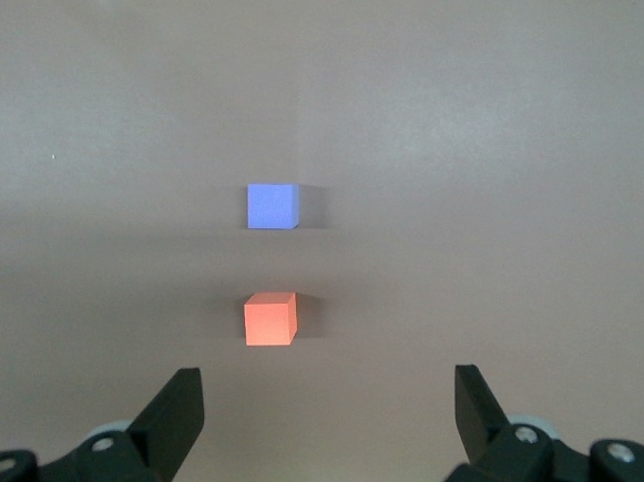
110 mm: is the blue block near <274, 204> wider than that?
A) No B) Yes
A
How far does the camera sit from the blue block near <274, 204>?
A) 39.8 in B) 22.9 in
B
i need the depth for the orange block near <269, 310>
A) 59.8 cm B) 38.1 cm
A
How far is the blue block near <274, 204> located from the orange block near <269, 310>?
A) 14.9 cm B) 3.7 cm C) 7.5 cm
A
